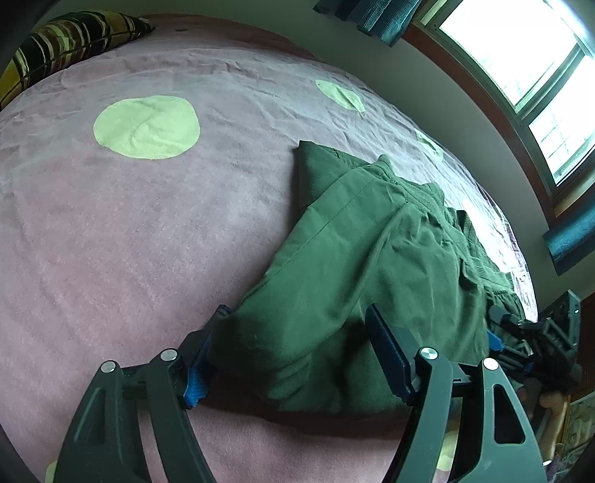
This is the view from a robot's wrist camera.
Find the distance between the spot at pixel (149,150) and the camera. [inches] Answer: It's roughly 5.3 inches from the lens.
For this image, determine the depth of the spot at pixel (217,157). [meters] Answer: I'd estimate 0.164 meters.
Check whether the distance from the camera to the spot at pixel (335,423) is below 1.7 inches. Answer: no
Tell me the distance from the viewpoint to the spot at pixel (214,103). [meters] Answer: 0.196 meters, roughly.
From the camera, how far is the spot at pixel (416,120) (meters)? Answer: The depth is 0.582 meters.
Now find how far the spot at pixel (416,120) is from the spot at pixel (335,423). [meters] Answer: Around 0.764 meters.
